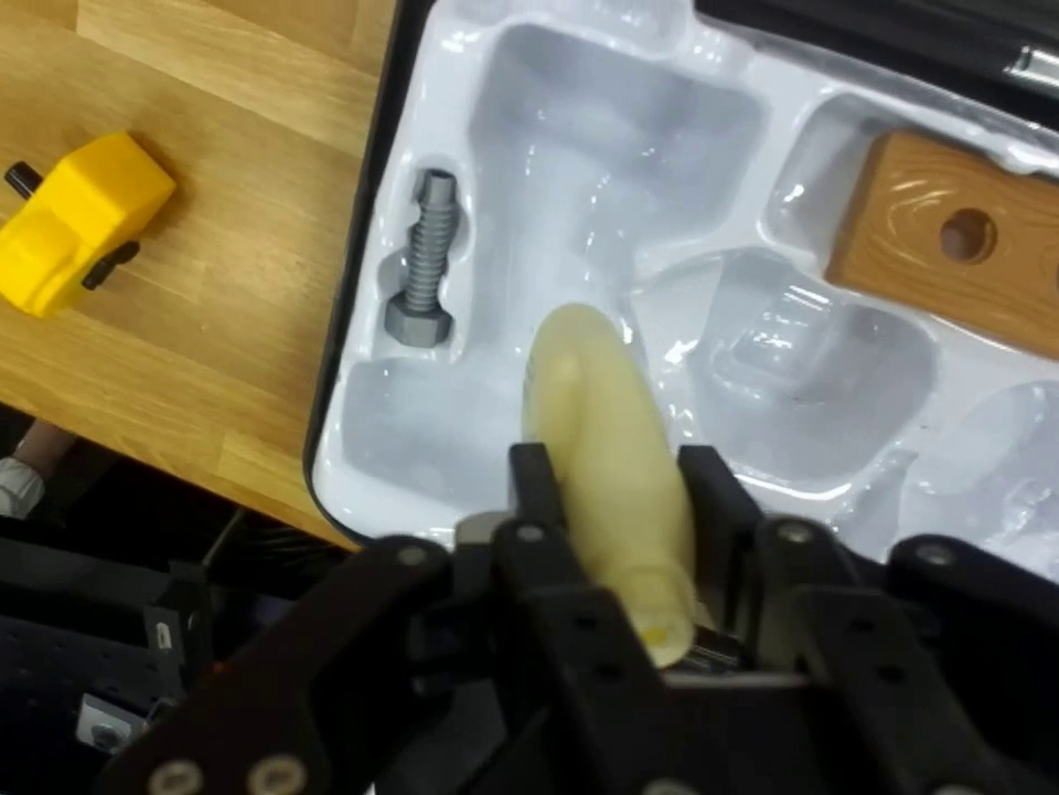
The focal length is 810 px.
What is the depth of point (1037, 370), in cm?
21.8
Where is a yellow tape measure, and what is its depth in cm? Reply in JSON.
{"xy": [81, 225], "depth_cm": 25.6}
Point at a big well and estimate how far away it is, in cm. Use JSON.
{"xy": [617, 145], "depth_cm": 22.0}
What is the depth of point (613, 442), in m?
0.16
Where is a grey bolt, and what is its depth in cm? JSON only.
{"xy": [427, 260], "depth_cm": 22.5}
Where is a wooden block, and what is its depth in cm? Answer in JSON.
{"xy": [1014, 254], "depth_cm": 20.0}
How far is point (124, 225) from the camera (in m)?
0.26
